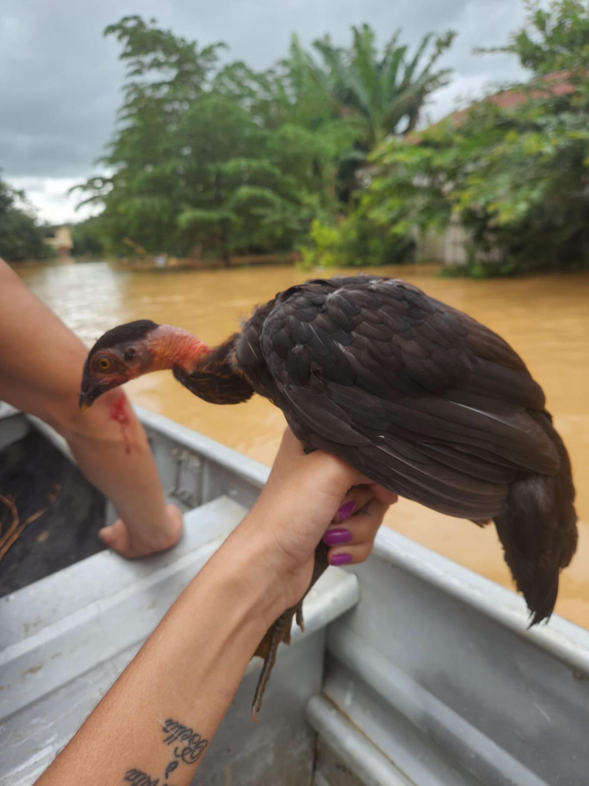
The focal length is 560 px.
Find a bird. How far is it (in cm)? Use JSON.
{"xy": [385, 413], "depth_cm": 43.2}
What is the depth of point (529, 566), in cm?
46.2
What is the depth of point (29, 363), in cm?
50.4
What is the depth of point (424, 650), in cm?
52.7
